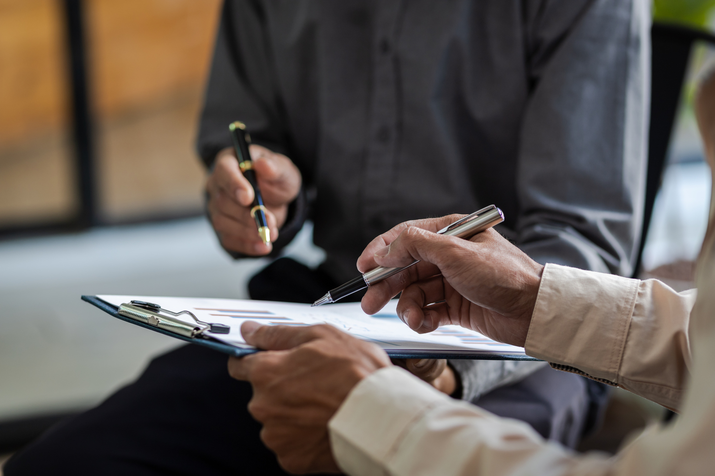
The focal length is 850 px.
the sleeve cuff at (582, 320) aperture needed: 0.066 m.
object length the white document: 0.277 m.
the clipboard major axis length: 0.257 m.
